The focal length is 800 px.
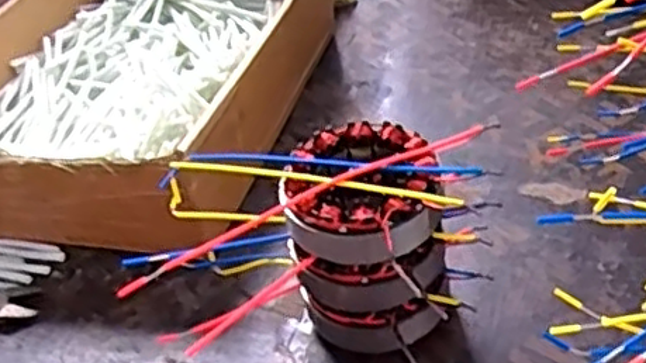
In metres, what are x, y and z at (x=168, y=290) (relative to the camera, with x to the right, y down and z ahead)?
(-0.098, 0.069, 0.543)

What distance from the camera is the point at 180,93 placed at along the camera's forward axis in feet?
1.916

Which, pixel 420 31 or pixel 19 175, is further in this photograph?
pixel 420 31

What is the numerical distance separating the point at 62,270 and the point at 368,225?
260mm

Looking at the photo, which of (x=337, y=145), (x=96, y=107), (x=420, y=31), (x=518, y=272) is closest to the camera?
(x=337, y=145)

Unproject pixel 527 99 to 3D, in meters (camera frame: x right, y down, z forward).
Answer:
(0.169, -0.068, 0.647)

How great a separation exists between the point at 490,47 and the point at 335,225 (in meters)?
0.370

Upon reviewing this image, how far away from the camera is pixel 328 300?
1.499 feet

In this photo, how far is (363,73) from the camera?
712 mm

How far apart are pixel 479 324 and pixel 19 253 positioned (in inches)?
12.64

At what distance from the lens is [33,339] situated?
0.532 meters

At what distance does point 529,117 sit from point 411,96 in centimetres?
10.5

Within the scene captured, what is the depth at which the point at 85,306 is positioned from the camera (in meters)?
0.545

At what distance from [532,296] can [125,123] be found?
0.996 feet

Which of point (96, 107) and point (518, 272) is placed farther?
point (96, 107)

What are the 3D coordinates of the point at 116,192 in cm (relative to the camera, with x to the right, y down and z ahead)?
(-12.7, 0.5, 51.9)

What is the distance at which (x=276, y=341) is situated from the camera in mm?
500

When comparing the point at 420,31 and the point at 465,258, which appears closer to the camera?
the point at 465,258

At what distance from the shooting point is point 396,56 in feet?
2.372

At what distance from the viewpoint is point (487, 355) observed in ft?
1.533

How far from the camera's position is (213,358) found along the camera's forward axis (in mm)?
503

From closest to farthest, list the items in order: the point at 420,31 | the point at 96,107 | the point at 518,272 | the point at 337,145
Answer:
the point at 337,145, the point at 518,272, the point at 96,107, the point at 420,31

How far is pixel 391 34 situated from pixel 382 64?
0.049 metres
